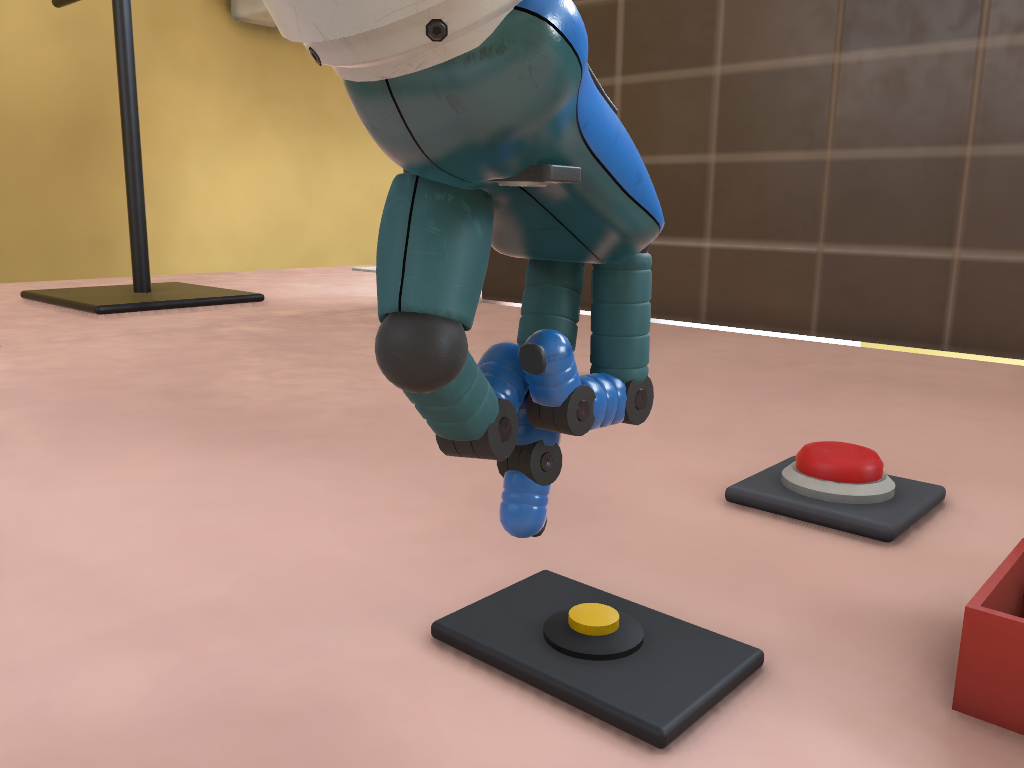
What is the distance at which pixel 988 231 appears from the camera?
840 mm

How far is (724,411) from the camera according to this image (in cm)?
60.7

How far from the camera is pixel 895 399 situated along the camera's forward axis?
65.4 centimetres

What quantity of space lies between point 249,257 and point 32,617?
6.214ft

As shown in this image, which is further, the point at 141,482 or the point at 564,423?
the point at 141,482

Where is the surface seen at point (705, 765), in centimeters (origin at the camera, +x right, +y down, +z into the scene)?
(5.0, 9.8, 22.0)

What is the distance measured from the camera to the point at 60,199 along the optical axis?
5.732ft

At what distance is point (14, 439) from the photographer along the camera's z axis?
20.08 inches

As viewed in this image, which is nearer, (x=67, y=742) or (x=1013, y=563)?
(x=67, y=742)

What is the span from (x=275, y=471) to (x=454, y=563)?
0.511 ft

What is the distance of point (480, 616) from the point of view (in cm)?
28.6

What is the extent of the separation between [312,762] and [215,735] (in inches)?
1.20

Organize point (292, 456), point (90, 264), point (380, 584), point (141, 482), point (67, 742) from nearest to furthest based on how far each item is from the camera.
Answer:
1. point (67, 742)
2. point (380, 584)
3. point (141, 482)
4. point (292, 456)
5. point (90, 264)

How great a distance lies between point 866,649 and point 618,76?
0.94 m

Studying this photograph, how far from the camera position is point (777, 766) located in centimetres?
22.0

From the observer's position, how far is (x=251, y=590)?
1.037 ft

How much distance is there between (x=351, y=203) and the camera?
90.05 inches

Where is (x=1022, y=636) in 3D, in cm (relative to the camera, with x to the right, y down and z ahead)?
(13.8, 6.8, 23.2)

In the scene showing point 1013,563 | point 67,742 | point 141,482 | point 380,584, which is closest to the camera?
point 67,742

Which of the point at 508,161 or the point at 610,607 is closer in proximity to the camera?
the point at 508,161

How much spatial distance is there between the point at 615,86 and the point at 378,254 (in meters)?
0.97

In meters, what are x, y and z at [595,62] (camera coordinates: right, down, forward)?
(0.109, -0.418, 1.114)

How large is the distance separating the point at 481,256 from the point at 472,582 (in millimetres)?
157
